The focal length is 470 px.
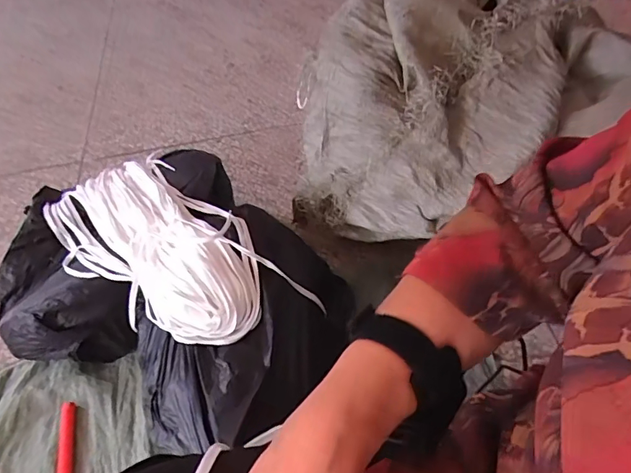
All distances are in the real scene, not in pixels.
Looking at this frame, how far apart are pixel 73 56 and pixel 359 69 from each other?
1.21 m

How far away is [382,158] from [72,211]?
22.91 inches

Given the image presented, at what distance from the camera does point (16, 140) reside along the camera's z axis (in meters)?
1.34

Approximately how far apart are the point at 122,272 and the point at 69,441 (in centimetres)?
30.2

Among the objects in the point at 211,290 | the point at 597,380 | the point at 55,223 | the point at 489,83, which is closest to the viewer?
the point at 597,380

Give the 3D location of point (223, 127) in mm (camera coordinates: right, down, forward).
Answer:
(-254, -302, 1311)

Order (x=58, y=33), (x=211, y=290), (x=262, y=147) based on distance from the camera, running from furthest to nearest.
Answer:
(x=58, y=33) → (x=262, y=147) → (x=211, y=290)

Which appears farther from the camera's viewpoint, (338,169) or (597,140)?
(338,169)

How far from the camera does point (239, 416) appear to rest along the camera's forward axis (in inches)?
24.04

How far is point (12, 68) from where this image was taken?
1.53 m

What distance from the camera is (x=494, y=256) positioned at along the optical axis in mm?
284

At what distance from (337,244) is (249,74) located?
73.3 centimetres

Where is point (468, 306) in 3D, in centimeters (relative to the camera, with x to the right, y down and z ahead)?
(9.1, 4.2, 28.0)

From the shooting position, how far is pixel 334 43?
837 millimetres

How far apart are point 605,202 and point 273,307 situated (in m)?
0.56

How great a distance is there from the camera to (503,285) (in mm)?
277

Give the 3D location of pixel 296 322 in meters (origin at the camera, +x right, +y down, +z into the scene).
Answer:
(-0.031, 0.140, 0.772)

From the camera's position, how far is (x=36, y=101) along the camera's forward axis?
57.09 inches

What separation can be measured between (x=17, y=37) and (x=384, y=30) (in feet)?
4.54

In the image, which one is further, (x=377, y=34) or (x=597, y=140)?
(x=377, y=34)

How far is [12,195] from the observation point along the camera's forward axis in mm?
1190

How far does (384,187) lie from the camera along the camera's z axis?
81.3cm

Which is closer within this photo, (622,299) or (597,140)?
(622,299)
